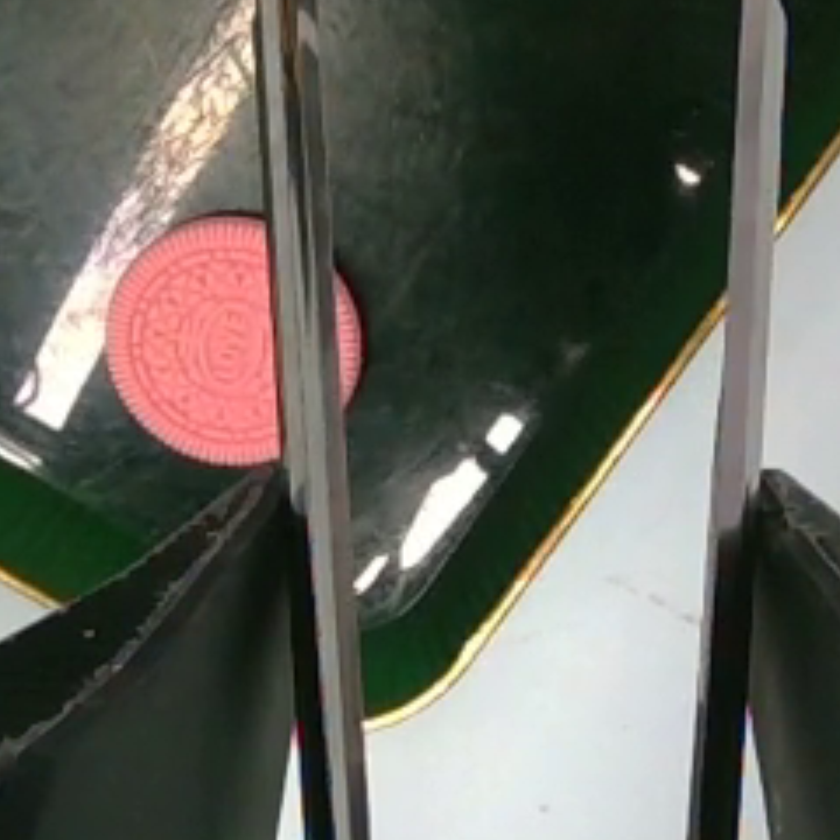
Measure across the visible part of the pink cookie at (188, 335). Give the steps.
Physical size ≈ 4.1 cm
Endpoints: (182, 230), (196, 457)
Size in pixels = √((196 - 182)² + (457 - 230)²) = 227 px
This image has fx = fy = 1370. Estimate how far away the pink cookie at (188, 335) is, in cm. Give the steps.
Distance = focal length × physical size / size in pixels = 1370 × 4.1 / 227 = 24.7 cm
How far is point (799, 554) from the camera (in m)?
0.116
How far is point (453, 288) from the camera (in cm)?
24.4
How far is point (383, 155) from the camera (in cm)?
23.8
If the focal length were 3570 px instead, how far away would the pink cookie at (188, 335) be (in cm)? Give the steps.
Distance = focal length × physical size / size in pixels = 3570 × 4.1 / 227 = 64.5 cm
